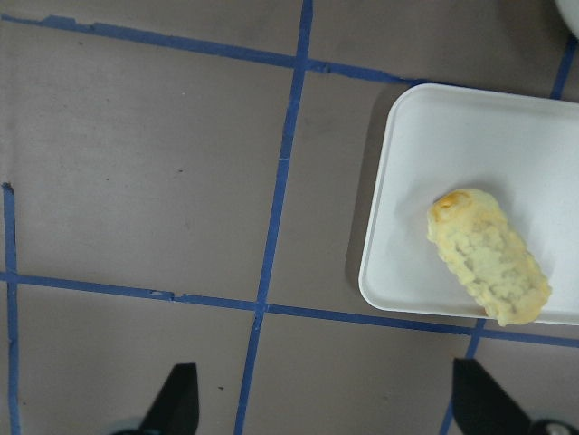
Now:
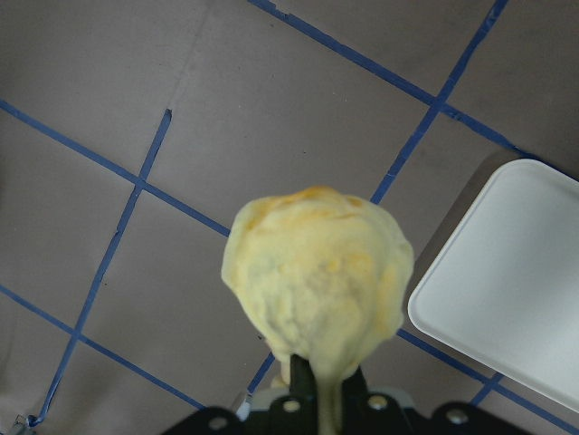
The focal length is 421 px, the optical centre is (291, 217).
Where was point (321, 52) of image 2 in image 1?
[149, 52]
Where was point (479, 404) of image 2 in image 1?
[475, 357]
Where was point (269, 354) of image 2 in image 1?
[239, 401]
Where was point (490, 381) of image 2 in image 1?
[475, 329]
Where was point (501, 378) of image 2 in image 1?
[485, 322]
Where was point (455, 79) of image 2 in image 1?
[307, 29]
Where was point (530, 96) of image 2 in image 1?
[393, 18]
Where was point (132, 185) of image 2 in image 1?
[4, 283]
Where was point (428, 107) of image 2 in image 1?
[292, 70]
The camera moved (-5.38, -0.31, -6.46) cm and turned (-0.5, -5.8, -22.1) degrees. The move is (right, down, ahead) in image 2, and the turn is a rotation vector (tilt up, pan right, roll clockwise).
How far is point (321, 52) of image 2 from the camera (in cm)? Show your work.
Match in image 1: (149, 52)
Lens distortion: small
Corrected for the turn = (149, 52) rotated by (0.5, 5.8, 22.1) degrees = (265, 19)
Parallax in x = 265 - 321 = -56 px
Pixels from centre = 265 - 291 = -26 px
Depth = (focal length * move right - pixels from centre * move ahead) / parallax = (421 * (-5.38) - (-26) * (-6.46)) / (-56) = (-2264.98 - 167.96) / (-56) = -2432.94 / (-56) = 43.4 cm
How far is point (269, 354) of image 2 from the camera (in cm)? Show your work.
Match in image 1: (239, 401)
Lens distortion: small
Corrected for the turn = (239, 401) rotated by (0.5, 5.8, 22.1) degrees = (218, 370)
Parallax in x = 218 - 269 = -51 px
Pixels from centre = 218 - 291 = -73 px
Depth = (focal length * move right - pixels from centre * move ahead) / parallax = (421 * (-5.38) - (-73) * (-6.46)) / (-51) = (-2264.98 - 471.58) / (-51) = -2736.56 / (-51) = 53.7 cm
